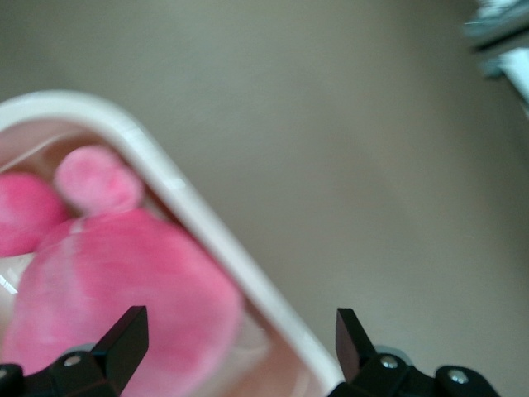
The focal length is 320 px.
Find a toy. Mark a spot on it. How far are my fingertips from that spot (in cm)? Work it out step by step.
Where the fingertips would meet: at (245, 316), depth ~ 16.4 cm
Toy: at (125, 274), depth ~ 22.0 cm
Ahead = object depth - fingertip depth = 22.0 - 16.4 = 5.6 cm
Right of the fingertips ~ -8.7 cm
Down from the fingertips ~ -0.8 cm
Straight-line distance = sqrt(ahead**2 + right**2 + down**2) = sqrt(5.6**2 + (-8.7)**2 + (-0.8)**2) = 10.4 cm
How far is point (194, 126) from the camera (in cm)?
34.5
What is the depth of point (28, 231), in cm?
24.6
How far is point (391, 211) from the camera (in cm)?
40.9
